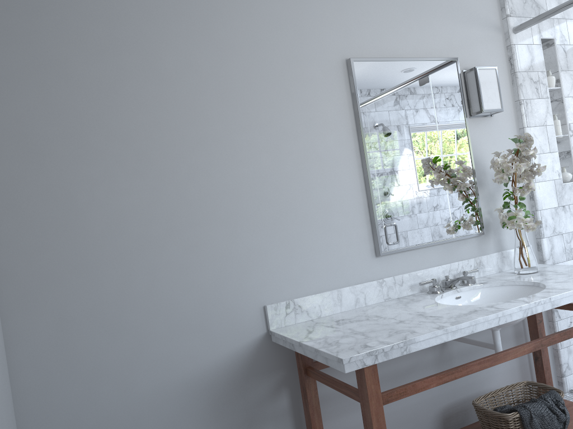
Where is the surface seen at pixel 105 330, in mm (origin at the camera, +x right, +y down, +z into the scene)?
(-696, 447, 1908)

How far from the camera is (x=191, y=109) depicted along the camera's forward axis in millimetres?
2102

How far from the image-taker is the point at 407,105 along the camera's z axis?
8.33 feet

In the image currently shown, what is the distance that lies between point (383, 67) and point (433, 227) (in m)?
0.86

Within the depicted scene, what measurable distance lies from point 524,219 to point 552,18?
4.96m

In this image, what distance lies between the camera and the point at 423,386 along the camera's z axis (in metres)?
1.78

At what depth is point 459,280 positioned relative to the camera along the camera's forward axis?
2.40 meters

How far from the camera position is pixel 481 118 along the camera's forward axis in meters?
2.78

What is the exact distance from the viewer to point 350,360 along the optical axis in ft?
5.28

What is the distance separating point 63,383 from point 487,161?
235 cm

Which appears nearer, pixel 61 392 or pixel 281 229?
pixel 61 392

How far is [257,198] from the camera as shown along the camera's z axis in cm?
220

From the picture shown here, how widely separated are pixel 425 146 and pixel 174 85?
130cm

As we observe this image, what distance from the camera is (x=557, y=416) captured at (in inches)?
85.2

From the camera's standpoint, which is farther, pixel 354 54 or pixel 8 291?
pixel 354 54

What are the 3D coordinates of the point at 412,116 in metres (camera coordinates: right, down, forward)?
(0.65, -0.50, 2.55)

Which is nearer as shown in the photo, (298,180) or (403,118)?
(298,180)

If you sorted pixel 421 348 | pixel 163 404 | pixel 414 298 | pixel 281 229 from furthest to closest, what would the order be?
pixel 414 298 > pixel 281 229 > pixel 163 404 > pixel 421 348

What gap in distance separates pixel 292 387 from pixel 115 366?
0.77 metres

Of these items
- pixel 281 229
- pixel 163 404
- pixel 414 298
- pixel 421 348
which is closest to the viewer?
pixel 421 348

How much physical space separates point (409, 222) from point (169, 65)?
1.36 metres

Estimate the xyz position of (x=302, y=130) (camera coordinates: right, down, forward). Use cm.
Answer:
(7, -39, 231)

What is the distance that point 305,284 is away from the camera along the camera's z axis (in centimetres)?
227
